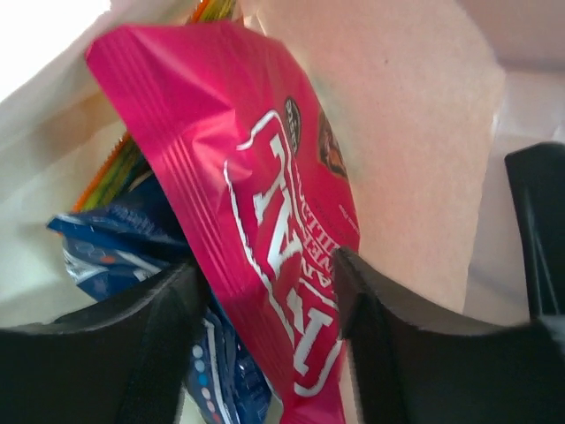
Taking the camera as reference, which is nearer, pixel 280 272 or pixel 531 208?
pixel 531 208

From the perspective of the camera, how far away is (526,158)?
9.8cm

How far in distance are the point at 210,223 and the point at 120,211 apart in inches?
1.32

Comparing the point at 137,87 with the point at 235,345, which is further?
the point at 235,345

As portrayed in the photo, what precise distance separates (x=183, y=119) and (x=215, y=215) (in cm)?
2.8

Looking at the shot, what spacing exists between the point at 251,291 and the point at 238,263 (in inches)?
0.43

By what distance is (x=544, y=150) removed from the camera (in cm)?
9.5

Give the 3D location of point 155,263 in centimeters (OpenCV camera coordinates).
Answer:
(-4.5, 1.8, 12.1)

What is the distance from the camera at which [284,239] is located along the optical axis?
0.414 feet

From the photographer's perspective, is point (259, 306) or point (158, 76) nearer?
point (158, 76)

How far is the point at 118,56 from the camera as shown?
88 mm

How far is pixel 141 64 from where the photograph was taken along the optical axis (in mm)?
89

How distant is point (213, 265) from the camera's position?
0.103 m

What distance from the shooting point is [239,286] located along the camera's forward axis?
0.108m

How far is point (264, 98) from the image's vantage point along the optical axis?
127 millimetres

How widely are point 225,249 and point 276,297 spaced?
0.029 metres

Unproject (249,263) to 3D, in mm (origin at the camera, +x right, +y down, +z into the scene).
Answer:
(-10, 16, 110)
